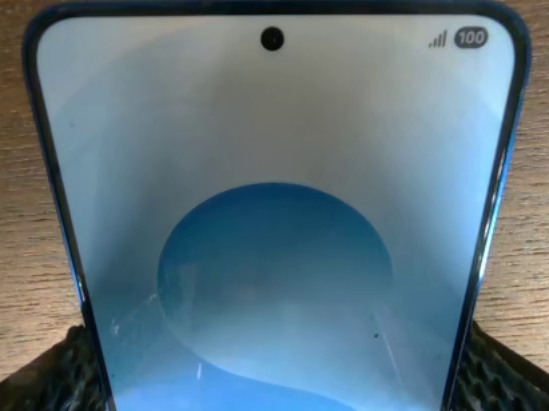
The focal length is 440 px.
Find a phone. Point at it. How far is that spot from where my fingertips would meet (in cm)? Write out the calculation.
Where the fingertips would meet: pixel (277, 351), depth ~ 9.5 cm
Phone: pixel (278, 132), depth ~ 6.9 cm
Forward = object depth - fingertip depth = 6.9 - 9.5 = -2.6 cm
Right of the fingertips ~ 0.0 cm
Down from the fingertips ~ -4.4 cm
Straight-line distance = sqrt(forward**2 + right**2 + down**2) = sqrt((-2.6)**2 + 0.0**2 + (-4.4)**2) = 5.1 cm
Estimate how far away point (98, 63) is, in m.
0.065
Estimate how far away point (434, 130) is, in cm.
6.8
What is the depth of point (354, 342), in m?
0.085
